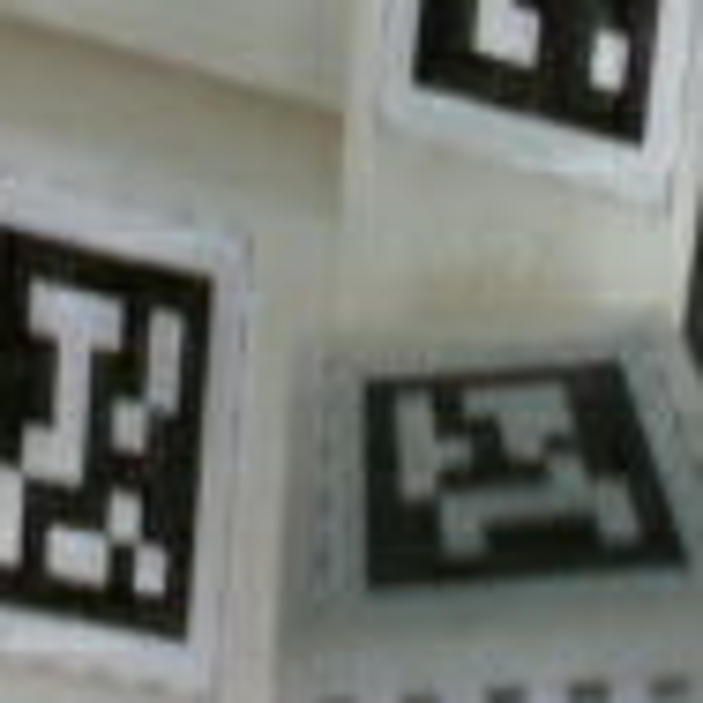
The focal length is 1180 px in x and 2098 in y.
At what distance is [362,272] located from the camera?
0.340ft

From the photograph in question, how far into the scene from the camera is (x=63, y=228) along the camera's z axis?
104mm

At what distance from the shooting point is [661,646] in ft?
0.215

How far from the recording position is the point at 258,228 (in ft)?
0.339

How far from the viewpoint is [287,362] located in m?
0.106

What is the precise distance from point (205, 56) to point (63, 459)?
0.078 ft

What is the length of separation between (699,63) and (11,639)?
68mm

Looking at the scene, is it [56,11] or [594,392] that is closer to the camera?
[594,392]

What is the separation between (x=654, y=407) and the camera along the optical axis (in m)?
0.082

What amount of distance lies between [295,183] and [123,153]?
0.048 feet

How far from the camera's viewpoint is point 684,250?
0.102 meters

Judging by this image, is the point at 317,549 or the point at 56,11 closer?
the point at 317,549

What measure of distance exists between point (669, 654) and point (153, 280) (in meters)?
0.054

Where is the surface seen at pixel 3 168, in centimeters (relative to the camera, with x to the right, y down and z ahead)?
(-2.9, -0.9, 10.3)

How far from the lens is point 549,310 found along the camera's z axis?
10.4 cm

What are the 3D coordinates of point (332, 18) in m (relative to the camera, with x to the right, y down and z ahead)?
(-0.002, -0.017, 0.107)

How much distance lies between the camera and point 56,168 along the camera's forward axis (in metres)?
0.103

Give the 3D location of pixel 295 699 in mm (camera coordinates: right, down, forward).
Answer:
(-3, 11, 66)

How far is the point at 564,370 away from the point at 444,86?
2.1 centimetres
